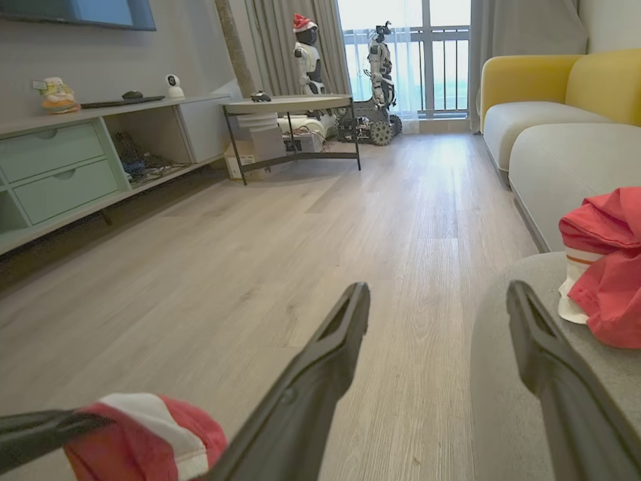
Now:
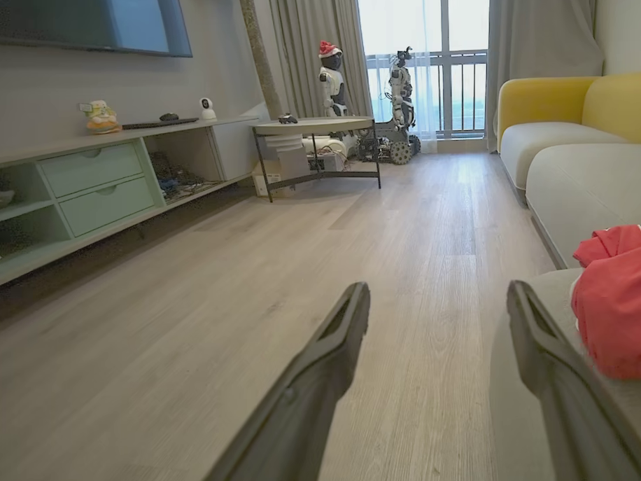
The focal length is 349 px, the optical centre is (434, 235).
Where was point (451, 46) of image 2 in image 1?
[432, 21]
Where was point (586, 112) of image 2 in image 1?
[569, 91]
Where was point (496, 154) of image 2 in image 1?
[479, 135]
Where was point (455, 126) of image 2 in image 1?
[438, 105]
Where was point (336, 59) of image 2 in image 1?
[311, 34]
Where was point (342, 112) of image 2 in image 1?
[319, 90]
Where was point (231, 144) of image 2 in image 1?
[201, 124]
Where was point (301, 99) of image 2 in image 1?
[275, 75]
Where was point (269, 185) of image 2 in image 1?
[243, 167]
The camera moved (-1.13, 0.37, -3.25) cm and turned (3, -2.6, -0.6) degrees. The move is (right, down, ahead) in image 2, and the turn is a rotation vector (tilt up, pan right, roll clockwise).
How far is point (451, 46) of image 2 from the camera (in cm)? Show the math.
In image 1: (432, 21)
Lens distortion: small
Corrected for the turn = (432, 21) rotated by (-3, 2.6, 0.6) degrees = (450, 45)
Parallax in x = 450 − 451 = -1 px, too small to triangulate
Depth ≈ 361.4 cm
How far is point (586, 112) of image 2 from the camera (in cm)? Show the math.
In image 1: (569, 91)
Lens distortion: small
Corrected for the turn = (569, 91) rotated by (-3, 2.6, 0.6) degrees = (586, 111)
Parallax in y = 111 − 112 = -1 px, too small to triangulate
Depth ≈ 253.4 cm
